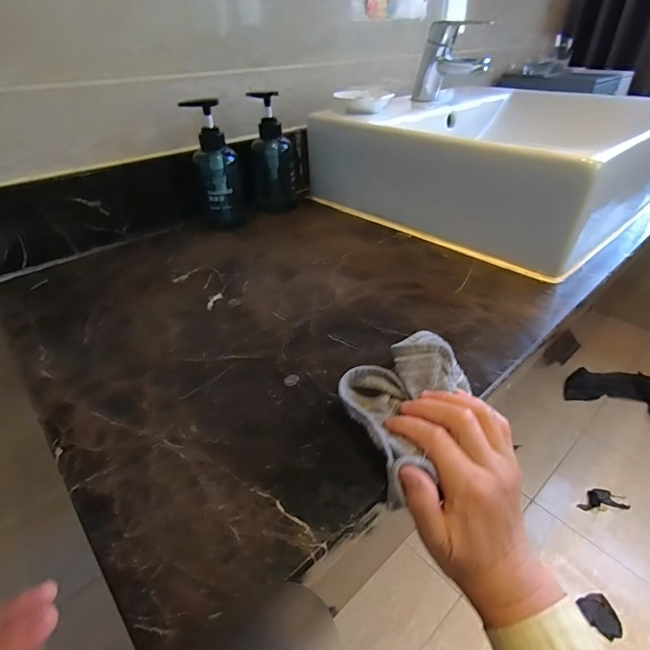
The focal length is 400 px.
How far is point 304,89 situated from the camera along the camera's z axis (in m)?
0.639

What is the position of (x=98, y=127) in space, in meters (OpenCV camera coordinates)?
(-0.273, -0.239, 0.487)

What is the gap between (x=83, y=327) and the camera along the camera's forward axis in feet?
1.274

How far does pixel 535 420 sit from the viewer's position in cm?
105.6

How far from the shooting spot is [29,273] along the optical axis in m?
0.480

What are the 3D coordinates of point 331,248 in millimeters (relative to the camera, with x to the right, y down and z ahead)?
(9, -99, 522)

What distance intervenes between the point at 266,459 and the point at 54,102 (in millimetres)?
454

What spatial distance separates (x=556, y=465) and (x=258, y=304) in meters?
0.900

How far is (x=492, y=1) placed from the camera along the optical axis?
0.884 m

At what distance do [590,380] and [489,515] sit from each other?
111.5 centimetres

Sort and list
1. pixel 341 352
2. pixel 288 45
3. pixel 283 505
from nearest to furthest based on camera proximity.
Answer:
pixel 283 505 → pixel 341 352 → pixel 288 45

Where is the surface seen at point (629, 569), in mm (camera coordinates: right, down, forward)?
(595, 478, 789)

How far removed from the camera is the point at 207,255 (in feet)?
1.679

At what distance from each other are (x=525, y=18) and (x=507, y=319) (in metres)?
0.912

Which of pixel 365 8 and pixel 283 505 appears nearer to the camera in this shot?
pixel 283 505

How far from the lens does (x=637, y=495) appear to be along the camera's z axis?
89.9 cm

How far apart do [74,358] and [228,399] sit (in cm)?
15.2

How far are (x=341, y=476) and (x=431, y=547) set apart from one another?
6.9 centimetres

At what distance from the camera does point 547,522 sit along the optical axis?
2.865 feet

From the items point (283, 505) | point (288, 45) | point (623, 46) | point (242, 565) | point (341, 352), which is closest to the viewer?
point (242, 565)

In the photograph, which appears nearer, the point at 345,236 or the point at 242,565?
the point at 242,565

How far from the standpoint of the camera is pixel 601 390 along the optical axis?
1.126 meters

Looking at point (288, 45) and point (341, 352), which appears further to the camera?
point (288, 45)
